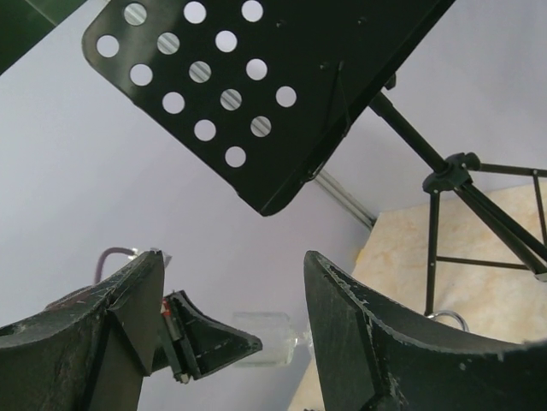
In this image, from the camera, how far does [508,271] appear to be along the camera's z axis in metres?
0.666

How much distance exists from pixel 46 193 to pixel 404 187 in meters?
0.822

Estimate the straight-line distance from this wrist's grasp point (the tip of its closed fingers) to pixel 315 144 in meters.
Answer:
0.287

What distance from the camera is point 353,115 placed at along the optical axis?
0.407m

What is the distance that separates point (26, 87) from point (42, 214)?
0.886ft

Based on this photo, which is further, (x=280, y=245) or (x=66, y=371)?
(x=280, y=245)

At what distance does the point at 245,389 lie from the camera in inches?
33.90

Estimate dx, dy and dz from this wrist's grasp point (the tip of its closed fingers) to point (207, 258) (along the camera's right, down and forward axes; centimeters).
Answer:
(-14.1, 10.3, 72.0)

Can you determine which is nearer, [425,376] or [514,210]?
[425,376]

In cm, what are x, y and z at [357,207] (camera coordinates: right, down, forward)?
(24.2, 0.6, 109.8)

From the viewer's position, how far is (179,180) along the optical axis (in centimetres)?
86.3

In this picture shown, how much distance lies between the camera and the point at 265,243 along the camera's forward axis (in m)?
0.952

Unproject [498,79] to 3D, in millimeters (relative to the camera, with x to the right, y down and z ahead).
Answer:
(361, -203, 624)

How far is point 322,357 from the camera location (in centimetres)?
11.7

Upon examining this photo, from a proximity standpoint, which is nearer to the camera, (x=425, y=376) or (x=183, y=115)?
(x=425, y=376)

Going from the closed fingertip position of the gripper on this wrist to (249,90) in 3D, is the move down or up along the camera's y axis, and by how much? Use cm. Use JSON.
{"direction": "up", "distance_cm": 14.4}

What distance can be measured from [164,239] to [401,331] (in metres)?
0.799

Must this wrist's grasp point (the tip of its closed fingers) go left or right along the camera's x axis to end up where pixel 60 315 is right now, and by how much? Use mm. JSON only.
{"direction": "left", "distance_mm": 31}

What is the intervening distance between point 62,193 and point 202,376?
53.0 centimetres

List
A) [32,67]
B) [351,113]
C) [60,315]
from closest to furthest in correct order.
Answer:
1. [60,315]
2. [351,113]
3. [32,67]

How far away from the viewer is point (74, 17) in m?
0.798

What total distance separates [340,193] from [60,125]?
73.5 cm

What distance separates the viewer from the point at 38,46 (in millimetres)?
751

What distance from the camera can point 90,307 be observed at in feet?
0.274

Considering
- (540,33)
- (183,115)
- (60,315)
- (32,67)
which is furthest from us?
(32,67)

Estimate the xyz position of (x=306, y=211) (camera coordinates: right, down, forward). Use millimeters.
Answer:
(88, 15, 1033)

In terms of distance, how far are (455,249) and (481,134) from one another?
232mm
